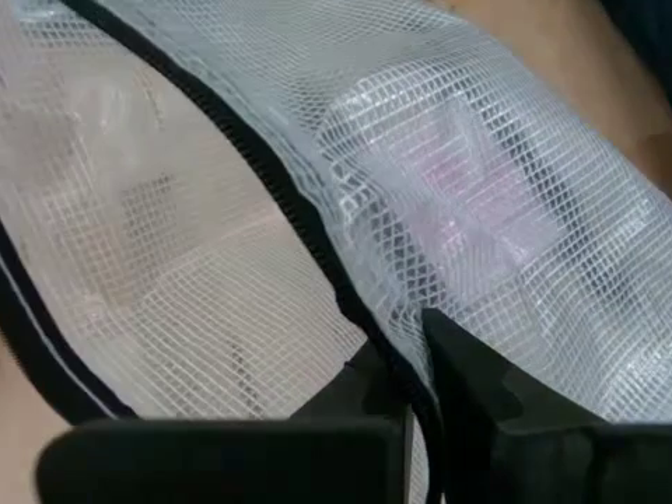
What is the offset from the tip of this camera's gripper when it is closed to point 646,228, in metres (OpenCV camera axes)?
(0.129, -0.030, 0.098)

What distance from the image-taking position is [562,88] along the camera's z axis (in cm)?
24.5

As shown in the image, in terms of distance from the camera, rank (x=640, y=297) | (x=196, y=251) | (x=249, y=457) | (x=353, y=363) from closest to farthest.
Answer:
(x=249, y=457) → (x=353, y=363) → (x=640, y=297) → (x=196, y=251)

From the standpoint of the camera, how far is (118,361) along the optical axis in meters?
0.221

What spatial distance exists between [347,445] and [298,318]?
0.190m

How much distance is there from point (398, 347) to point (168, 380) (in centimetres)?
16.9

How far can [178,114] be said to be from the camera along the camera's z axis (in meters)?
0.247

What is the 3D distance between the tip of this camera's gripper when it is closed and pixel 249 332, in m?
0.131

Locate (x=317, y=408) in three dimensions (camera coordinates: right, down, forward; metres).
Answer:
(-0.002, 0.021, 0.062)

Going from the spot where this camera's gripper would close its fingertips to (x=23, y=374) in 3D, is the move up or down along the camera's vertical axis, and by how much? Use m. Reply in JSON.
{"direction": "down", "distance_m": 0.038}

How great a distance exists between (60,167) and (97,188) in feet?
0.068

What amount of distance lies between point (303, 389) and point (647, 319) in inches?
6.35

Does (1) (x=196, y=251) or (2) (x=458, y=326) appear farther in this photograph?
(1) (x=196, y=251)

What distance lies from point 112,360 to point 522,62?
25.5cm

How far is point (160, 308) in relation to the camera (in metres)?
0.229

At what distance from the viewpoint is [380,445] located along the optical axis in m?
0.034

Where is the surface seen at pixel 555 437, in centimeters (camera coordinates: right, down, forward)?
(2.1, 1.8, 4.2)

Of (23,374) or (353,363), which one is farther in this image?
(23,374)

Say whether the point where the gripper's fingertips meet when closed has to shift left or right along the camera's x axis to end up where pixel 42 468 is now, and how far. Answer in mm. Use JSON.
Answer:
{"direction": "left", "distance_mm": 43}

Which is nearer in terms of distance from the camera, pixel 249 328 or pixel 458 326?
pixel 458 326

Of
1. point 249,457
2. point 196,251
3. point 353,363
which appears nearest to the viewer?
point 249,457

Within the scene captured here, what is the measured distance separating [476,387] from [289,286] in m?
0.167

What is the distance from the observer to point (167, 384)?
0.710 feet

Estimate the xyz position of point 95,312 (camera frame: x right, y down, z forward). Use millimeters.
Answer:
(-115, 29, 228)

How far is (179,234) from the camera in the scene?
9.31 inches

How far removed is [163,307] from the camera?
229mm

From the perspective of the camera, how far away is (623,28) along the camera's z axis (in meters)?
0.237
